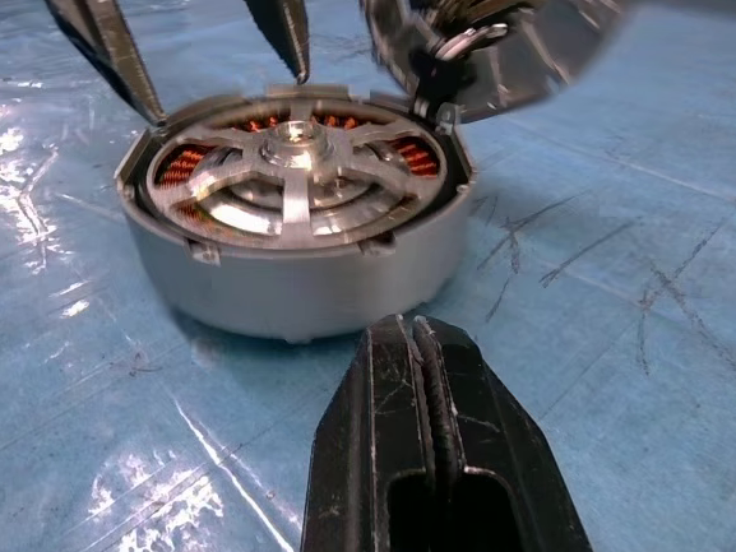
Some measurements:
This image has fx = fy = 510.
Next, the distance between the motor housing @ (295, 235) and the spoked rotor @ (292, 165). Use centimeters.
2.5

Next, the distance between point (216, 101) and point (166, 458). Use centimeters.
10.6

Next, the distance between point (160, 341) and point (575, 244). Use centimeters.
12.3

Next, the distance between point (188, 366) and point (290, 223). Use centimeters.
4.6

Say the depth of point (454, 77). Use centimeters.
14.4

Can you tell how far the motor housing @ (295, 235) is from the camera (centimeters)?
10.8

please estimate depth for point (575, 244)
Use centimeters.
15.4

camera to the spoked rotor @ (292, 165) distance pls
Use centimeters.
12.5

